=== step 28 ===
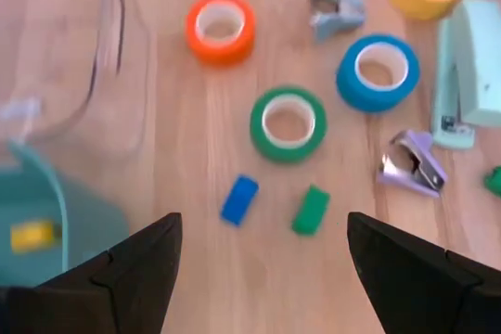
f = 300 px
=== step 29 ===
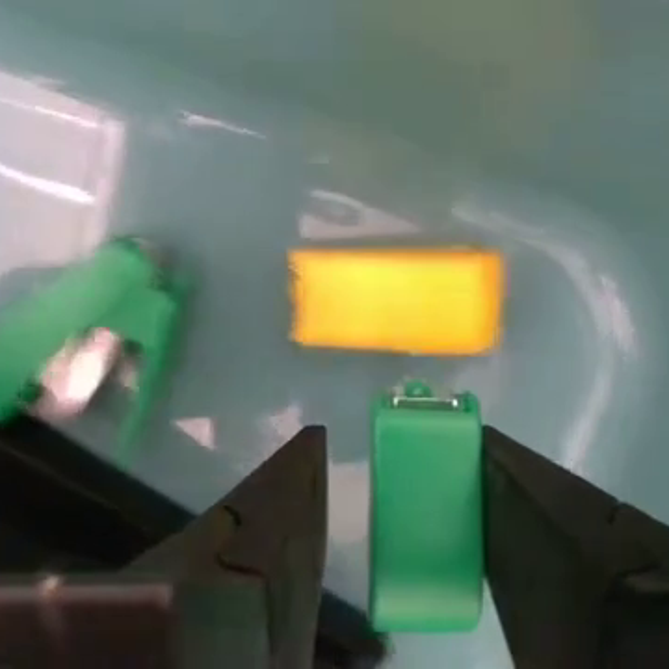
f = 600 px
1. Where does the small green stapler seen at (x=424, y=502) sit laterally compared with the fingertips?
Right by 0.003 m.
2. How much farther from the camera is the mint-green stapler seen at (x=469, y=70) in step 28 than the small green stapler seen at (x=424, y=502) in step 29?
0.131 m.
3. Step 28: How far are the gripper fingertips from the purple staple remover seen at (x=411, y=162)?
Around 0.186 m.
